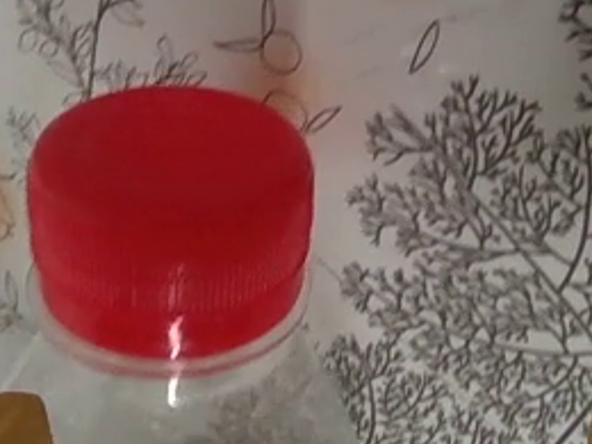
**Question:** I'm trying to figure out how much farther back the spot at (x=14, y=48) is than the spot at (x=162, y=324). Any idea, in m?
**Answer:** 0.040

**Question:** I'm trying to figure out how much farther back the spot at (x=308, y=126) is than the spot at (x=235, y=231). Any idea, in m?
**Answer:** 0.030

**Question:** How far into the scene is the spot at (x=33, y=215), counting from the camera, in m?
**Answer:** 0.097

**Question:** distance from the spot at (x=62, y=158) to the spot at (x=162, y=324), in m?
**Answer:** 0.020

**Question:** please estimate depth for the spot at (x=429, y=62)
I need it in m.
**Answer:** 0.108

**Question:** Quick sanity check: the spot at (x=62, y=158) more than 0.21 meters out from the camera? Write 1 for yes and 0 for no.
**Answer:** 0

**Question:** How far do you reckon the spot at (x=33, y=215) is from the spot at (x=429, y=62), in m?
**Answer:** 0.049

